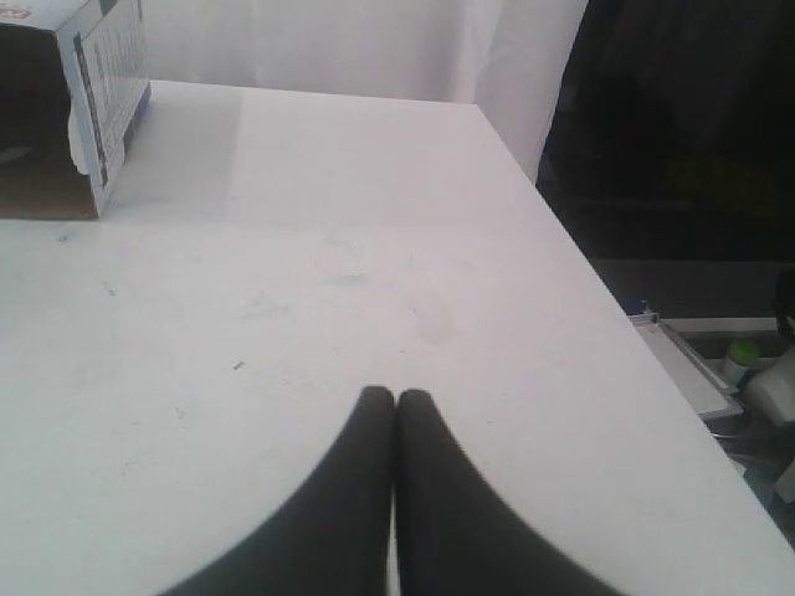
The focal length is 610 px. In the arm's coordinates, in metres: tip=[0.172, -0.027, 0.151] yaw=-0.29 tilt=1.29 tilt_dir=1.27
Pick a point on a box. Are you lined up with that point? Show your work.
Box: at (76, 87)
Going straight down, the gripper lands: below the image
Error right in the image ~ -0.200 m
Error up in the image ~ 0.315 m
Image right, in the arm's axes = (cos(yaw), sin(yaw)) = (cos(-0.29), sin(-0.29)) = (0.958, -0.286)
Image up, in the arm's axes = (-sin(yaw), cos(yaw)) = (0.286, 0.958)
Move = error right * image right + error up * image up = -0.200 * (0.958, -0.286) + 0.315 * (0.286, 0.958) = (-0.102, 0.359) m
New position = tip + move = (0.172, -0.027) + (-0.102, 0.359) = (0.070, 0.332) m
Length of the move = sqrt((-0.102)**2 + 0.359**2) = 0.373 m
Lined up (within 0.02 m)? 0.373 >= 0.02, so no
